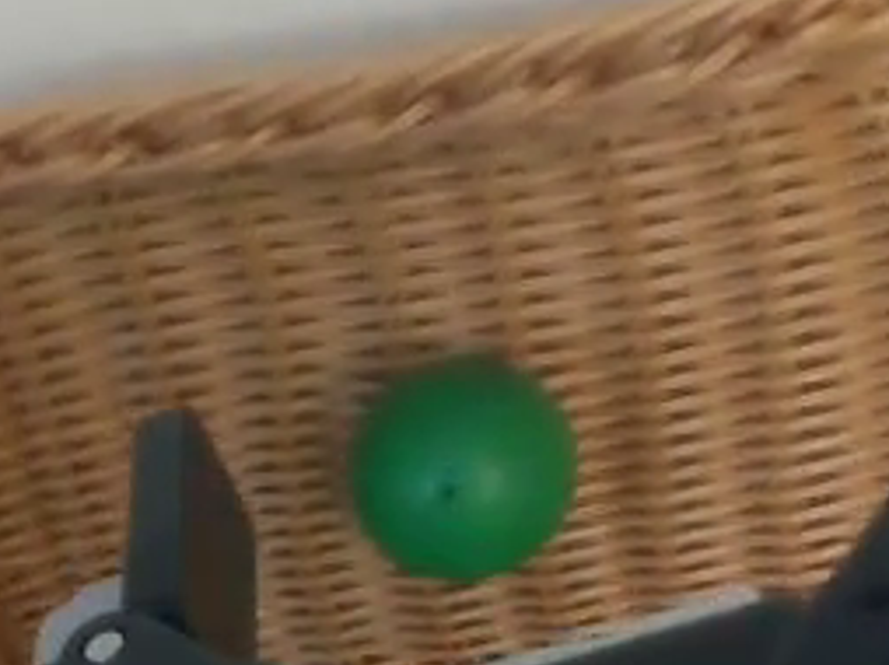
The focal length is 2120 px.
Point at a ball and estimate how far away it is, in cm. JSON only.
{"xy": [467, 470], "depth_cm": 40.6}
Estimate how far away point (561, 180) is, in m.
0.408
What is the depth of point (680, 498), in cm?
44.7
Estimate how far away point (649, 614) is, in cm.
46.0
